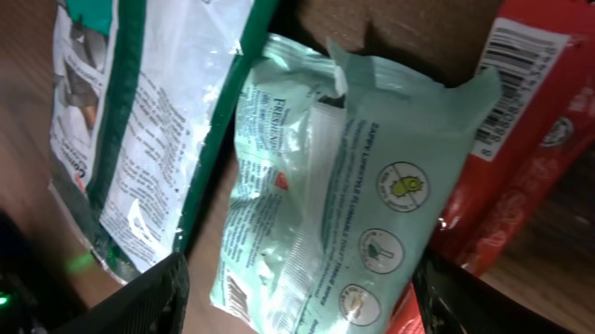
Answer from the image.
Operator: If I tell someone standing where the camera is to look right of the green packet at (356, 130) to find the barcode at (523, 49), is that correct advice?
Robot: Yes
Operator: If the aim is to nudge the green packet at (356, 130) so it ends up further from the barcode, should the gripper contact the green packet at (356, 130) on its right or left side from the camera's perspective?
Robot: Right
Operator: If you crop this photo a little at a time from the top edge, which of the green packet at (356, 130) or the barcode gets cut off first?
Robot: The barcode
